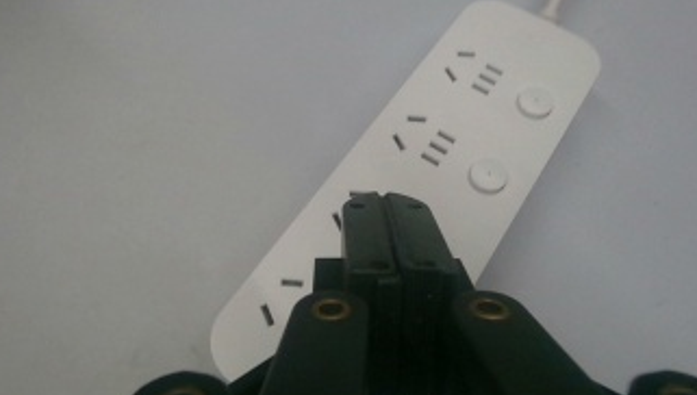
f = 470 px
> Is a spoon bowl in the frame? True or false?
false
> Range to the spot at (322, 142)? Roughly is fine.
22 cm
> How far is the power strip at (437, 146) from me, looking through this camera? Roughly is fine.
19 cm
